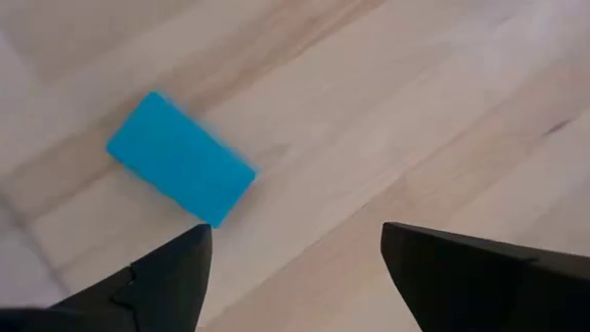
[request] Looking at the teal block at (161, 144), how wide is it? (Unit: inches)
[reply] 1.3 in
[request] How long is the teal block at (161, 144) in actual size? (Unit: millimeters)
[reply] 62 mm
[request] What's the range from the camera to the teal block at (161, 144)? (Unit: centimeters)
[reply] 14.8 cm
